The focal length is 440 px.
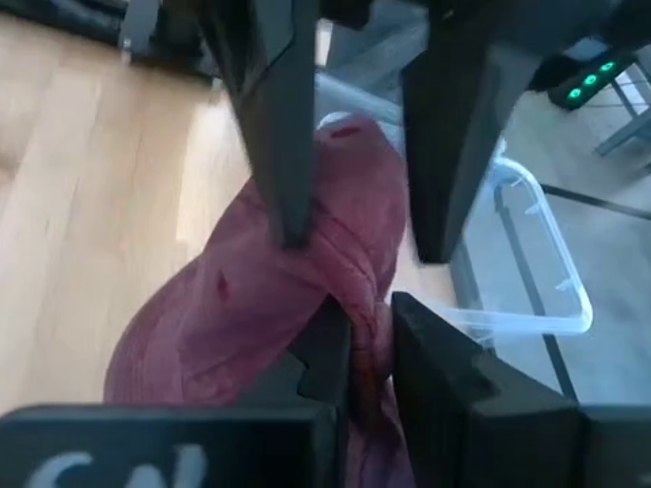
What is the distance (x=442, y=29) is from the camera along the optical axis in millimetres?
125

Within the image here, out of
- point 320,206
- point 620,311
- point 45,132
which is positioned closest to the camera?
point 320,206

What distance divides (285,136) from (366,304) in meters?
0.041

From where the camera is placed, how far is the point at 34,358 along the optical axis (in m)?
0.320

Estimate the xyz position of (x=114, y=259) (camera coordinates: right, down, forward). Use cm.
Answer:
(-18.4, 1.4, 38.2)

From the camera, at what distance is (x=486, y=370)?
0.068m

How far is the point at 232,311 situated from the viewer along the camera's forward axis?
0.382ft

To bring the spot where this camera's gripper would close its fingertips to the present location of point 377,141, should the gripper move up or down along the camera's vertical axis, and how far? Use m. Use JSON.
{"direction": "up", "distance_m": 0.045}

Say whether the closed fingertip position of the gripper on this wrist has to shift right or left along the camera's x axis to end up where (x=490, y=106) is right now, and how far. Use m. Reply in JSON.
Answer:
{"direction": "right", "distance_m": 0.032}

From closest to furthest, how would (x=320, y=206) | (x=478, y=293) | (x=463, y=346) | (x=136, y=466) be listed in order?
(x=136, y=466)
(x=463, y=346)
(x=320, y=206)
(x=478, y=293)

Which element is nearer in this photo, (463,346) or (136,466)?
(136,466)

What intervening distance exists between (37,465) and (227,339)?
84 mm

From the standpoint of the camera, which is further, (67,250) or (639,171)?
(639,171)

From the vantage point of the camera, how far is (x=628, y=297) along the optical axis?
2.238 metres

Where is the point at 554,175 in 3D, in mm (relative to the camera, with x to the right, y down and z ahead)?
(1279, -384, 2474)

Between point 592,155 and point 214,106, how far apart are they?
2.947 metres

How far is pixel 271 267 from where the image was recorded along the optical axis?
11.0cm

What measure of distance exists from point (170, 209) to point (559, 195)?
2469 millimetres

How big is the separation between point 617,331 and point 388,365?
95.74 inches

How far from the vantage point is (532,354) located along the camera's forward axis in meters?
1.764

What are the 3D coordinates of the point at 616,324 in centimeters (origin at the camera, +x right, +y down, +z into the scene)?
(137.8, 38.2, 209.2)

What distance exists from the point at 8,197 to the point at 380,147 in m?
0.381

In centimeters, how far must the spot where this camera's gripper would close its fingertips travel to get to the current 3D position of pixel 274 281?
2.4

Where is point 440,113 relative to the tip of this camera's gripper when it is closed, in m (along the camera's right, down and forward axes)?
(0.022, -0.053, 0.010)

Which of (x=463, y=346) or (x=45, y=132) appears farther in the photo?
(x=45, y=132)

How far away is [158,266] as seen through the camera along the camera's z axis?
0.396 metres

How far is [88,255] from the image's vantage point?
0.373 metres
